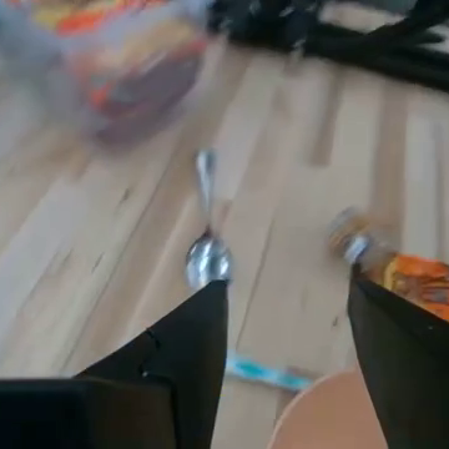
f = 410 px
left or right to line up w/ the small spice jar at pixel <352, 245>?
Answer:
right
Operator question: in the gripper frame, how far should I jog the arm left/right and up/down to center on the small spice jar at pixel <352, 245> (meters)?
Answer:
right 0.074 m, then down 0.084 m
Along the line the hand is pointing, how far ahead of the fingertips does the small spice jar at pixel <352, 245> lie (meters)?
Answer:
0.243 m
